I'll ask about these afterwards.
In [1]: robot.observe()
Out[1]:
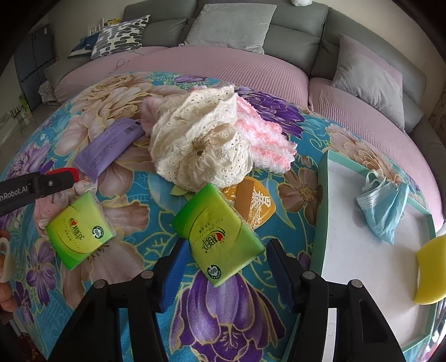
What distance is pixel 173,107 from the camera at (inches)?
4.3 inches
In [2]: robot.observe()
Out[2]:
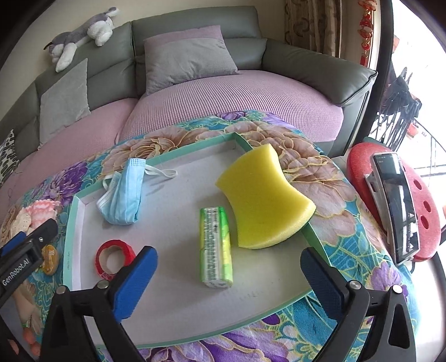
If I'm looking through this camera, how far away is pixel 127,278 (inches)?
2.7 inches
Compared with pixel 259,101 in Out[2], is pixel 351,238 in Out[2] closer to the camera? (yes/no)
yes
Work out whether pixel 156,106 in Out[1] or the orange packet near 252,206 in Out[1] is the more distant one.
pixel 156,106 in Out[1]
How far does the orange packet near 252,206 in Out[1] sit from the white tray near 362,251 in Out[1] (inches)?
5.5 inches
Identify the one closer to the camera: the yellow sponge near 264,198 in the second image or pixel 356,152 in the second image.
the yellow sponge near 264,198 in the second image
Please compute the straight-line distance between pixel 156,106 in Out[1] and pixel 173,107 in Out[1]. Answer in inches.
3.4 inches
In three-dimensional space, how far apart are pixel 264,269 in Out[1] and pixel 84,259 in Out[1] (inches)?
6.2 inches
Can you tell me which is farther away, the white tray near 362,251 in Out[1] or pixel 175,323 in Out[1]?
the white tray near 362,251 in Out[1]
